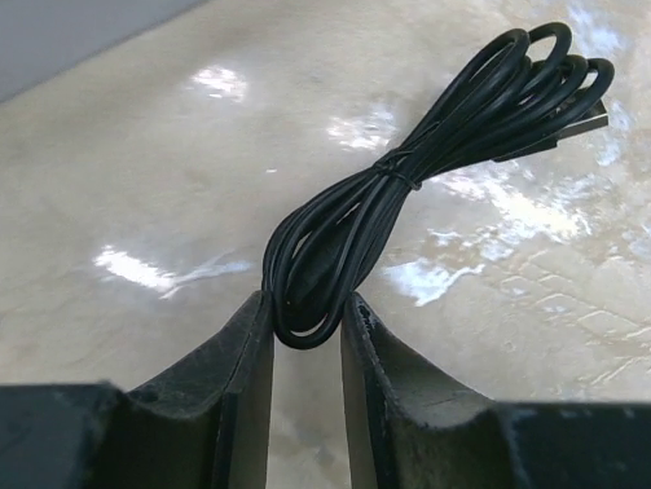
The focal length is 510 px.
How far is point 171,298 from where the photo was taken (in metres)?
0.18

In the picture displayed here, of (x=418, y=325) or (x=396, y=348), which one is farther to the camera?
(x=418, y=325)

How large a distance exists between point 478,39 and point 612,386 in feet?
0.43

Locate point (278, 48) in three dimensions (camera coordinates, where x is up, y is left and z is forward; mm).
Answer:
(67, 16, 173)

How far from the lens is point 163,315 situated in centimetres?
17.9

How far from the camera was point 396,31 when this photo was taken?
0.17m

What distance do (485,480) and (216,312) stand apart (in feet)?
0.49

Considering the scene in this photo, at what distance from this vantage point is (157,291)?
7.03 inches

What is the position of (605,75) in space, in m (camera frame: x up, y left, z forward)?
(0.041, -0.069, 0.125)

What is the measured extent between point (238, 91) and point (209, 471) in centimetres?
14.1

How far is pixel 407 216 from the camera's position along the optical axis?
17.8cm

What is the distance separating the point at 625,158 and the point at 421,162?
90 millimetres

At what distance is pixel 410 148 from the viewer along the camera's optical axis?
0.455 feet

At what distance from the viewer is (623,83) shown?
176mm

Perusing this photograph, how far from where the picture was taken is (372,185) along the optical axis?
140 mm

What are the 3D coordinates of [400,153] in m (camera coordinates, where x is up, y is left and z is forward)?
(0.025, -0.020, 0.139)

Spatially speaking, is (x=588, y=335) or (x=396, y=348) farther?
(x=588, y=335)

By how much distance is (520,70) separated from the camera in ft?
0.42

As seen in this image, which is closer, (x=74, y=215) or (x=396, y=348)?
(x=396, y=348)

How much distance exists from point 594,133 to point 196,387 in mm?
162

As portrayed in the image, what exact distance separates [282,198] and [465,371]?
90 millimetres
